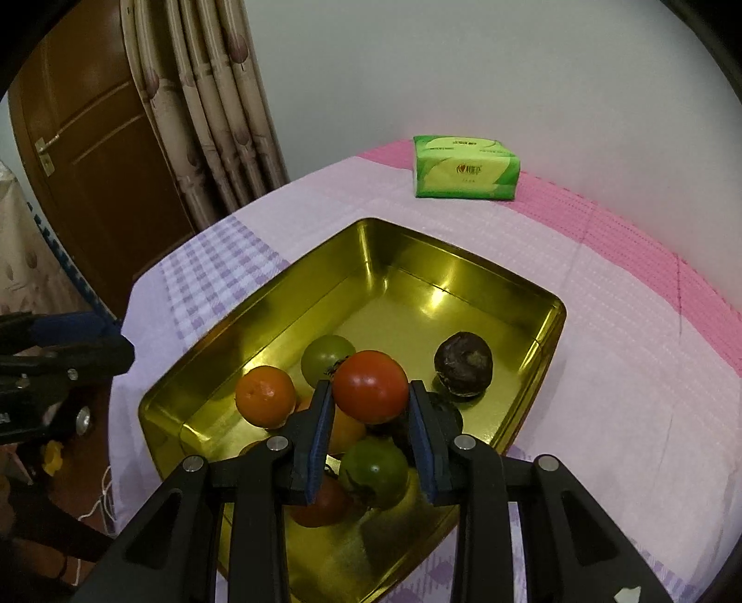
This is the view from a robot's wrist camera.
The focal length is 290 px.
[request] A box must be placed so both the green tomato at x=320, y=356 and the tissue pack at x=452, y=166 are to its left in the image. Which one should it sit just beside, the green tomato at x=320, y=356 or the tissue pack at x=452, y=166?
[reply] the tissue pack
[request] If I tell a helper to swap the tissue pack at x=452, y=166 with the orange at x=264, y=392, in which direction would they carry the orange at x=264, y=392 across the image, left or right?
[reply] right
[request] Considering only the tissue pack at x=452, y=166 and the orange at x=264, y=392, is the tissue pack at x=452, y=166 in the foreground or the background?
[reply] the background
